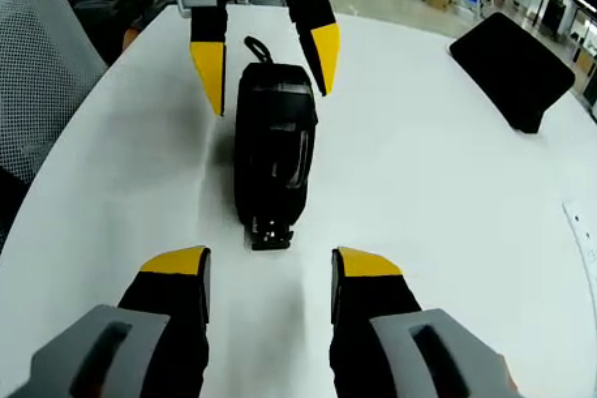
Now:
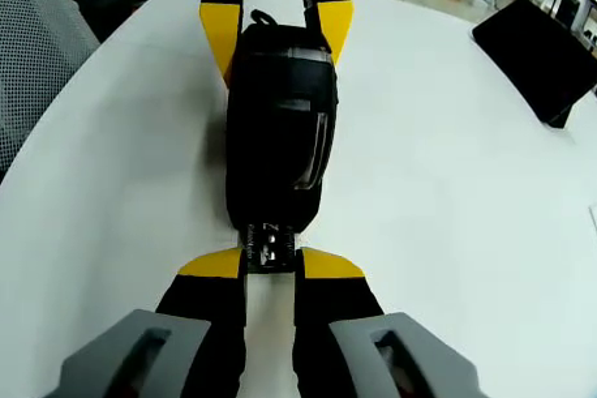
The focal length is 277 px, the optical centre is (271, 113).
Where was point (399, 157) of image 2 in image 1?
[375, 164]
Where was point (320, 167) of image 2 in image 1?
[304, 172]
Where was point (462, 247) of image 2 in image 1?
[433, 239]
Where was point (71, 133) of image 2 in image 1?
[87, 149]
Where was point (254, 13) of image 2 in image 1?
[247, 40]
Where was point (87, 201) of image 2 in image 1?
[108, 207]
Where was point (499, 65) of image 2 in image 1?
[476, 77]
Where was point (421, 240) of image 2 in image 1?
[395, 233]
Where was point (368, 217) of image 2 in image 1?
[348, 214]
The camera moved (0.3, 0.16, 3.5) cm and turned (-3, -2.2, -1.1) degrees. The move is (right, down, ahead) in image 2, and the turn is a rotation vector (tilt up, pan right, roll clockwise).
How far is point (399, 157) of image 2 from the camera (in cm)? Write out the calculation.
Same point in image 1: (375, 164)
Lens distortion: too large to triangulate
Depth ≈ 18.7 cm
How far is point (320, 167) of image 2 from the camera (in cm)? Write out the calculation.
Same point in image 1: (304, 172)
Lens distortion: small
With the camera's turn undone = (304, 172) rotated by (3, 2.2, 1.1) degrees = (313, 158)
Disparity in y = 158 - 167 = -9 px, too small to triangulate
Depth ≈ 10.9 cm
